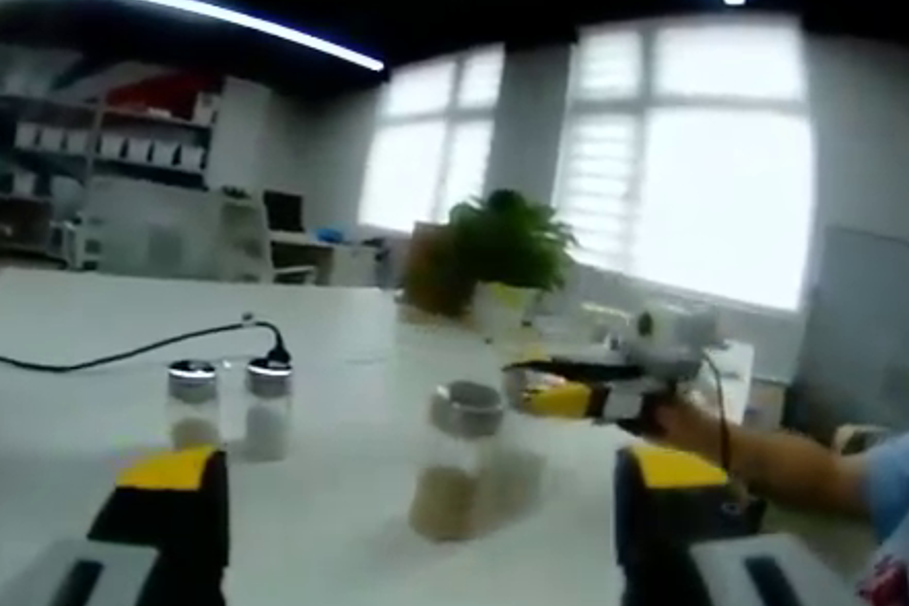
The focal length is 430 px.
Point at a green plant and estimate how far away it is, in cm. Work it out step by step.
Location: (506, 238)
Endpoints: (448, 233), (573, 244)
Size in the image = √((573 - 448)² + (244 - 233)²) = 125 px
Physical size ≈ 34.2 cm
Depth = focal length · physical size / size in the image = 430 · 34.2 / 125 = 117.6 cm
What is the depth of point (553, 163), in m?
2.844
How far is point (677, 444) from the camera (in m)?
0.335
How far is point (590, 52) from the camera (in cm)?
262.6
